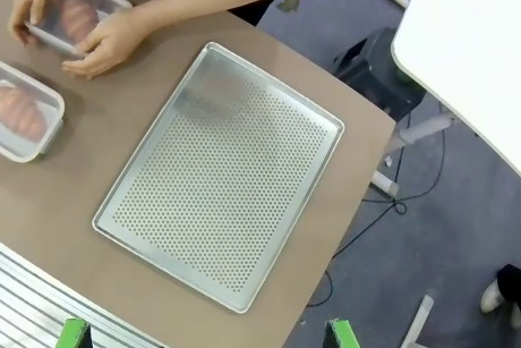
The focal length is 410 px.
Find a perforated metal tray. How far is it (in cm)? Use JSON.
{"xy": [222, 172], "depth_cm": 71.9}
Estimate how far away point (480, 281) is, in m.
1.74
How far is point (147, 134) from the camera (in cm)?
70.3
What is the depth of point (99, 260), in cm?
68.6
